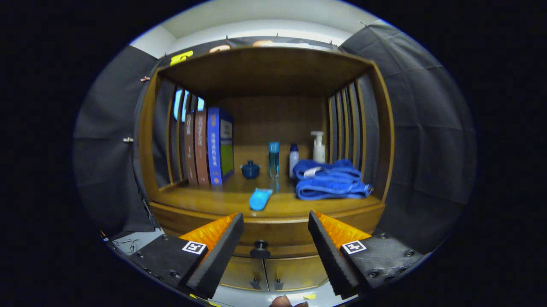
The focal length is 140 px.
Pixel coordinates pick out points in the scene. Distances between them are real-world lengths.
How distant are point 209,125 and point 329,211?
40.1 centimetres

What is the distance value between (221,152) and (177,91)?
285 millimetres

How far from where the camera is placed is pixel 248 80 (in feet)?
1.19

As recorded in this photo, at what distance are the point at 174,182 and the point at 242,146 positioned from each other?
1.008 feet

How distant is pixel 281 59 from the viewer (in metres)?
0.25

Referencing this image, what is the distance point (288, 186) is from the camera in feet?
1.29

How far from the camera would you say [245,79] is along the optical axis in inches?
13.90

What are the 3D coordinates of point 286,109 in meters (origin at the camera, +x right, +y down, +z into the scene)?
(0.039, -0.233, 0.541)

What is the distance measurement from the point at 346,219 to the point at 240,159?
45.6 cm

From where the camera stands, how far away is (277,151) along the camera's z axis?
1.513 feet

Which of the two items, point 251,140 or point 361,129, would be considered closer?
point 361,129

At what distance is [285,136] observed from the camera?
1.814 feet

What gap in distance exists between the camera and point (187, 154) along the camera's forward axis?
1.225 ft

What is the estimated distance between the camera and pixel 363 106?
0.31 meters

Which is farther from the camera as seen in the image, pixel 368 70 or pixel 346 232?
pixel 368 70

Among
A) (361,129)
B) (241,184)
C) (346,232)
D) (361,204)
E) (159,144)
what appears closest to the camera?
(346,232)

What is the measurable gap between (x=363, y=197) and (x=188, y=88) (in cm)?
62.6

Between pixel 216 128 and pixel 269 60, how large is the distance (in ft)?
0.86

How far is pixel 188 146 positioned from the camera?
0.37 metres

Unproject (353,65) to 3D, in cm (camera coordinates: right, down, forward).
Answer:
(19.2, -26.8, 23.1)

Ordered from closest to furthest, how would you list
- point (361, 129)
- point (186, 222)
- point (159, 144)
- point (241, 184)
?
point (186, 222), point (361, 129), point (241, 184), point (159, 144)

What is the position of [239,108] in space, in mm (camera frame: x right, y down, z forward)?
(-154, -243, 530)

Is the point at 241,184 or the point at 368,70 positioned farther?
the point at 241,184
